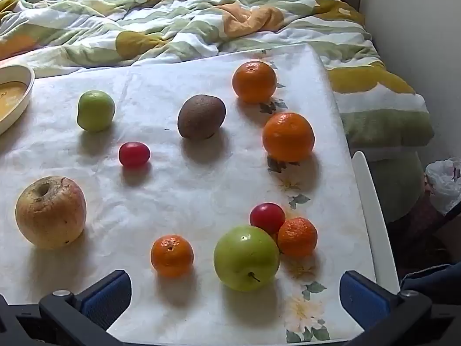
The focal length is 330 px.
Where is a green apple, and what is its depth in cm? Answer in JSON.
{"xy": [246, 257], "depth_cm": 24.6}
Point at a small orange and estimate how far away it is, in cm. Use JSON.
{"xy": [171, 255], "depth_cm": 26.0}
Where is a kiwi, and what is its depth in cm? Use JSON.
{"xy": [201, 116], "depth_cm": 35.0}
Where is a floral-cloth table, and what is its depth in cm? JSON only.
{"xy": [159, 207], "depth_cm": 32.0}
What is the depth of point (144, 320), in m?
0.253
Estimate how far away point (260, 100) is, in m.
0.403
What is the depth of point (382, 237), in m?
0.269
